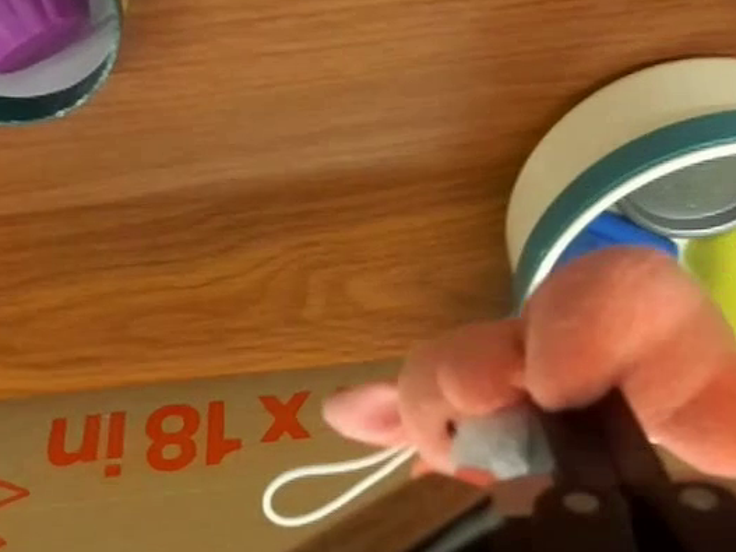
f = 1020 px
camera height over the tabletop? 294 millimetres.
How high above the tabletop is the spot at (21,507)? 26 millimetres.
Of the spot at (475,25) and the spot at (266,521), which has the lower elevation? The spot at (475,25).
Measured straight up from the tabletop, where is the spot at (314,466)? 22 millimetres.
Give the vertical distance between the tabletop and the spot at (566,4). 0 millimetres.
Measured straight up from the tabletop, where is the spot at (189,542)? 49 millimetres.
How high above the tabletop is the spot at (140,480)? 20 millimetres.
